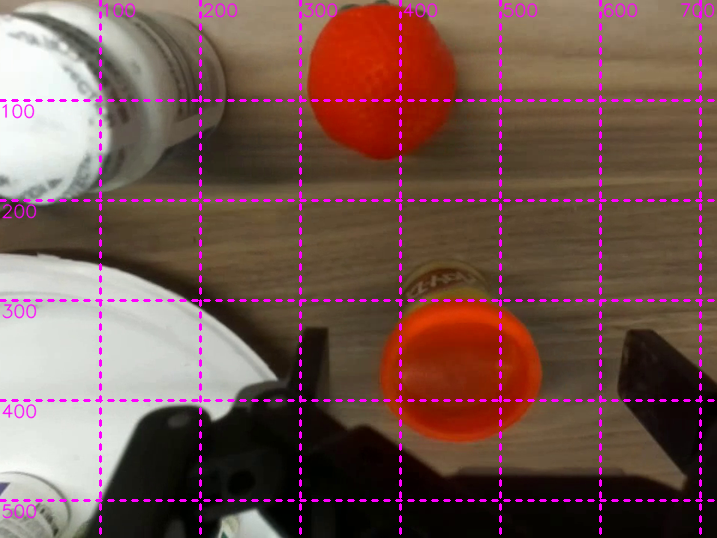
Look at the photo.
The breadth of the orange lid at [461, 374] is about 5.0 cm.
